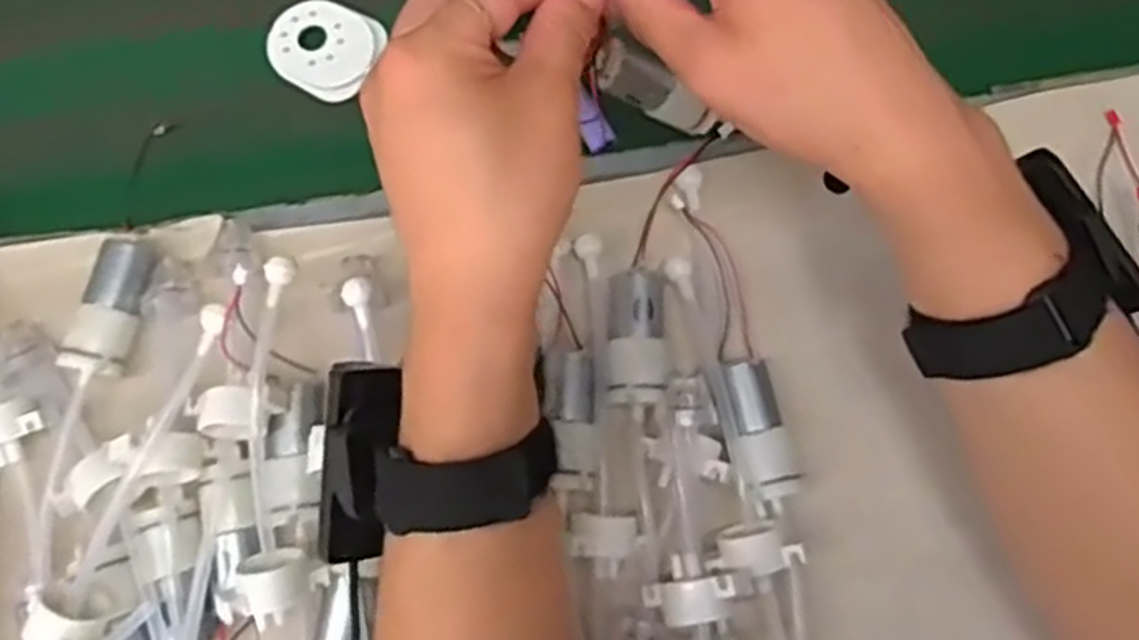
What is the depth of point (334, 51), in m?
0.474
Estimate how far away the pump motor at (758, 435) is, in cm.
40.5
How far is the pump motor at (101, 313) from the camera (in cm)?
41.9
